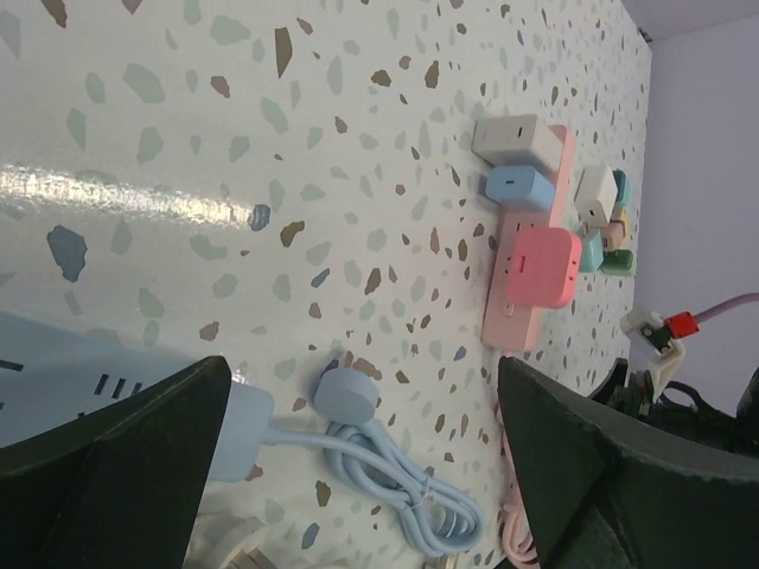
For someone standing across from the camera and looking straight back at it, is the blue power strip at pixel [59, 379] to the left or right of the pink power strip at pixel [508, 323]? Answer: Right
Suppose the arm on whichever side of the frame is closer handles the blue power strip at pixel [59, 379]. Is that the left-side arm? Answer: Yes
If pixels are streamed from the bottom row upward, does the pink power strip at pixel [508, 323] arrive before the white plug at pixel [518, 139]? Answer: Yes
Measuring distance in pixels from the image's bottom edge, which of the pink power strip at pixel [508, 323] or the white plug at pixel [518, 139] is closer? Answer: The pink power strip
In standard image coordinates, is the x value of the pink plug at pixel [540, 264] greater than half the image width? Answer: Yes
Suppose the right side of the image were blacked out. Would the pink plug at pixel [540, 264] be hidden? Answer: Yes
